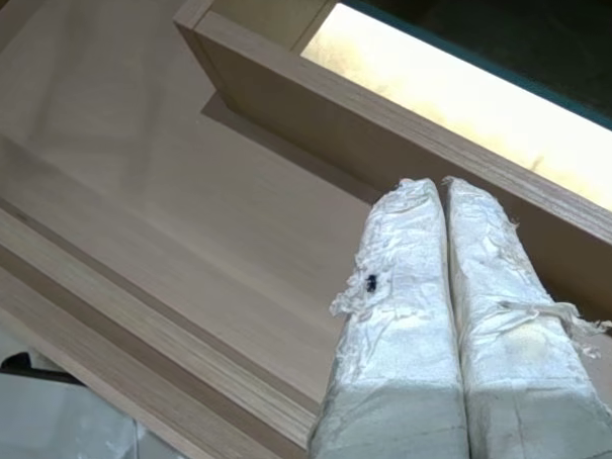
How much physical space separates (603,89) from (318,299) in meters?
0.320

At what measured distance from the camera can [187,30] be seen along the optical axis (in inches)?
18.47

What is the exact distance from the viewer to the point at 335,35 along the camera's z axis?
622 millimetres

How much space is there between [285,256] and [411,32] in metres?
0.252

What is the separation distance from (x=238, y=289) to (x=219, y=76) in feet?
0.546

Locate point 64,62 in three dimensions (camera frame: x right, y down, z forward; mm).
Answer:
(-218, -152, 630)

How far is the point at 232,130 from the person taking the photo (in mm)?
572

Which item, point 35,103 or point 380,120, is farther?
point 35,103

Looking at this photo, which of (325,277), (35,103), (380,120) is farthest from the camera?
(35,103)

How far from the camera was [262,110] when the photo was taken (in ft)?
1.745

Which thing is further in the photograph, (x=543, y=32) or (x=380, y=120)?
(x=543, y=32)

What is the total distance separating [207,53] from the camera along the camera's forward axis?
19.34 inches

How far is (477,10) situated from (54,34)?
39.6cm

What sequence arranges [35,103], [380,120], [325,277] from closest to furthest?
[380,120], [325,277], [35,103]

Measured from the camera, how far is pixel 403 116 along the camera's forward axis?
42.0 centimetres

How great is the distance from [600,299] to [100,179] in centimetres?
42.0

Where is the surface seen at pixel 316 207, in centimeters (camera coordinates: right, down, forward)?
(0.9, -1.7, 54.0)

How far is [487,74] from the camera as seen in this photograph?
0.591 m

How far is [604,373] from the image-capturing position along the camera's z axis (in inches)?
18.27

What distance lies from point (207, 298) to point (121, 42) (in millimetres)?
256

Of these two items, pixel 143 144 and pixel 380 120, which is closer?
pixel 380 120

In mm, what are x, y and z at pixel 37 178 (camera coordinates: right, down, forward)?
(-229, -44, 599)

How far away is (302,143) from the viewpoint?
0.546 m
